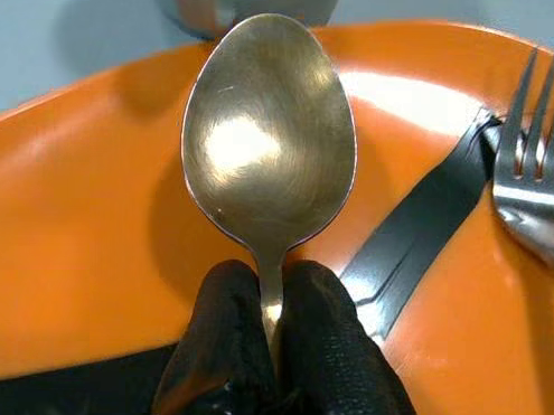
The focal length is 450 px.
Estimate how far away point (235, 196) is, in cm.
10.6
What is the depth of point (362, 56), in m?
0.140
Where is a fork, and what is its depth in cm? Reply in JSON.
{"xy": [546, 195], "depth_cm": 11.9}
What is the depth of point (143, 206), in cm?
12.6
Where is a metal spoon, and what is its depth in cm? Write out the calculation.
Pixel: (269, 139)
Opposite edges: (209, 216), (355, 145)
Apparent size = √((355 − 209)² + (216 − 145)²) = 162 px
Actual size ≈ 3.9 cm
Distance = focal length × actual size ÷ apparent size = 450 × 3.9 ÷ 162 = 10.8 cm
